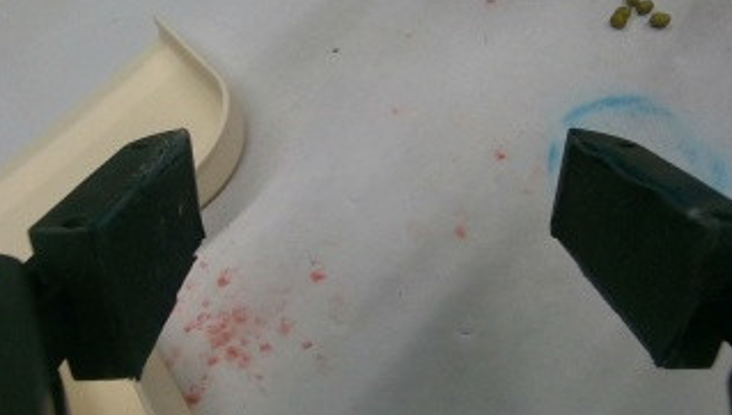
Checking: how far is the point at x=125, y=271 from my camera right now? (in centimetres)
Looks like 7.5cm.

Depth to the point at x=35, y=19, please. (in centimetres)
About 28.2cm from the camera.

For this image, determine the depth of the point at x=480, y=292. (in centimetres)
14.0cm, roughly.

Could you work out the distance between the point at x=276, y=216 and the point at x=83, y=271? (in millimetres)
Close to 100mm.

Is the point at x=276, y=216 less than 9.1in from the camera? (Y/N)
Y

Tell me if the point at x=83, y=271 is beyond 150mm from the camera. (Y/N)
N

